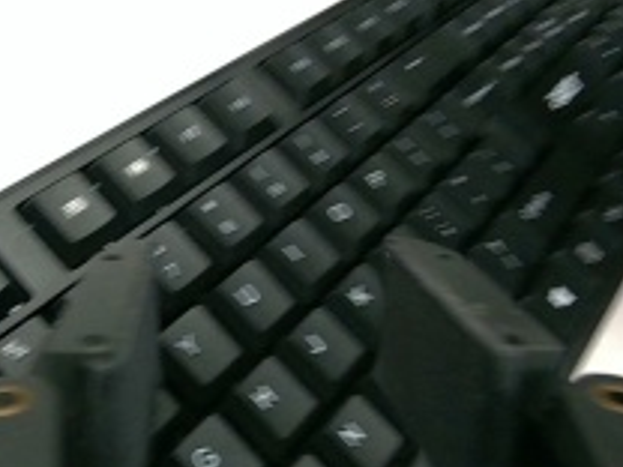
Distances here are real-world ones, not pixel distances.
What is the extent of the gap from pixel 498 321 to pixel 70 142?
5.23 inches

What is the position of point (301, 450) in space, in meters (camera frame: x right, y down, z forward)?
(-0.003, 0.046, 0.138)

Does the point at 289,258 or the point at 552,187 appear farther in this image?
the point at 552,187

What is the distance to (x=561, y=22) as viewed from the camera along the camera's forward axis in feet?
0.89

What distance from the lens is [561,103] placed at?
0.812 feet

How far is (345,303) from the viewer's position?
157mm

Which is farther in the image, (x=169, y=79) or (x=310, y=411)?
(x=169, y=79)

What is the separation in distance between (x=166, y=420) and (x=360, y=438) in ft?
0.14

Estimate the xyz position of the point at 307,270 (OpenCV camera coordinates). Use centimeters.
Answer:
(-0.2, 0.9, 15.7)

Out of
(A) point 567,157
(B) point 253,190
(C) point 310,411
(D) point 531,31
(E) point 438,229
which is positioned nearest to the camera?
(C) point 310,411

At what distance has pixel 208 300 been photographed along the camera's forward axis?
0.14 metres

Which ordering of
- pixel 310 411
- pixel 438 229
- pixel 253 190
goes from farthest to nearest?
1. pixel 438 229
2. pixel 253 190
3. pixel 310 411

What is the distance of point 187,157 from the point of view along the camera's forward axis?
0.16m

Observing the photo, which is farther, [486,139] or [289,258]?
[486,139]

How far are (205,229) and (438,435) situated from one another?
0.08 metres

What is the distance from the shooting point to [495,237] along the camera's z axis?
19.2cm

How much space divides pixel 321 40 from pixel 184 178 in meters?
0.07

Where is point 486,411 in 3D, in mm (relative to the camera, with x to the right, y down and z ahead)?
(19, 20, 76)

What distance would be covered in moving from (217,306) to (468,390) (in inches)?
2.94

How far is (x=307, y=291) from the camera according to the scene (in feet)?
0.51

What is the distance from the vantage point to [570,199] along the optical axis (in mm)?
217

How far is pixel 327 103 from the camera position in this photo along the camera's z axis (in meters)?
0.20

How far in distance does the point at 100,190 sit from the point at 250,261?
1.52 inches
